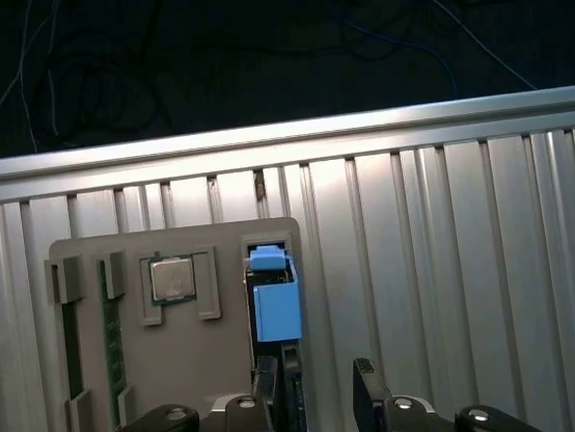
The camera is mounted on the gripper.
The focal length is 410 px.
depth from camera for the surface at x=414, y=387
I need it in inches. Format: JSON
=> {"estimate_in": 13.9}
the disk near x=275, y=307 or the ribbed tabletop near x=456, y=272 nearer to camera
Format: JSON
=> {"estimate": "disk"}
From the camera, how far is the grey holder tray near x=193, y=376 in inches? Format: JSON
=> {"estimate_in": 13.3}
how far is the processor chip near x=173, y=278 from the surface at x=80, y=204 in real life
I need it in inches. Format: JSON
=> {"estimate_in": 4.1}
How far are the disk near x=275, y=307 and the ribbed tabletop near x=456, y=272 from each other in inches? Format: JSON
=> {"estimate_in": 8.9}
